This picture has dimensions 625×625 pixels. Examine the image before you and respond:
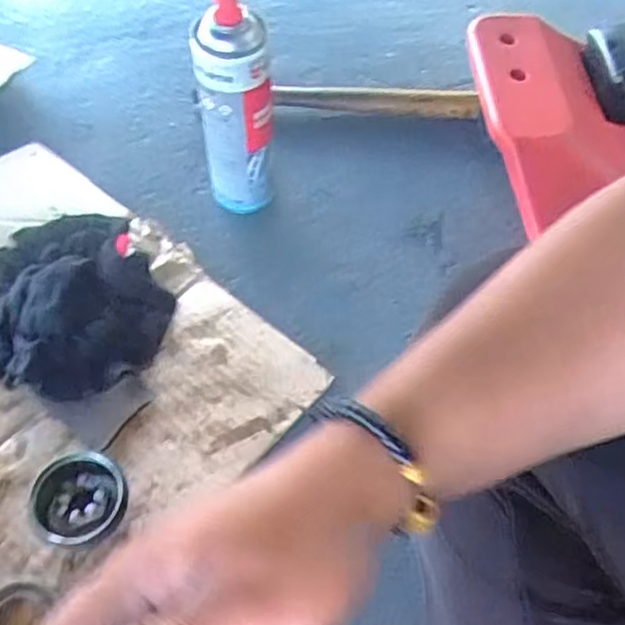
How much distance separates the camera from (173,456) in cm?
56.0

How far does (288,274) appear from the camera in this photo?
66.5cm

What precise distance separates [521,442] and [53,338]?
44.6 cm

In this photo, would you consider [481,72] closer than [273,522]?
No

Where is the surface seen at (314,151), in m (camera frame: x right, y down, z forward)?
(0.003, -0.172, 0.729)

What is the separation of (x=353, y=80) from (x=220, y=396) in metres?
0.425

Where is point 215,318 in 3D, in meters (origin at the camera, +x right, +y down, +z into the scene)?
(-0.090, 0.006, 0.628)

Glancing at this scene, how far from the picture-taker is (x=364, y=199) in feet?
2.342

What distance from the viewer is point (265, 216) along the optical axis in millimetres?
690

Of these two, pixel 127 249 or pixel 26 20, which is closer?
pixel 127 249

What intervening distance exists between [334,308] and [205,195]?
18.6 centimetres

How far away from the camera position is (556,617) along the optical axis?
336 mm

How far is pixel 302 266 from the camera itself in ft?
2.207

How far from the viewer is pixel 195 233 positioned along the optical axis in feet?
2.246

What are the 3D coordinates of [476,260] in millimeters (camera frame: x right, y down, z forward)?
(164, -52, 684)

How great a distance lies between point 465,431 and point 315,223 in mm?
466

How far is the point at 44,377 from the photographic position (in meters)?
0.578

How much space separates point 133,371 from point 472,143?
438mm

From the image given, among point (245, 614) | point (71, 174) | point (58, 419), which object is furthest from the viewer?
point (71, 174)

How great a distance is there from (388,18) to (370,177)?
26.4 centimetres

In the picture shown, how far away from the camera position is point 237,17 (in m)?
0.546

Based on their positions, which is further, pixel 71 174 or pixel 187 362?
pixel 71 174

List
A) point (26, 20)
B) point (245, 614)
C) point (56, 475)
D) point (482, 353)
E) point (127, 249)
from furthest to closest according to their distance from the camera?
point (26, 20) > point (127, 249) > point (56, 475) > point (482, 353) > point (245, 614)
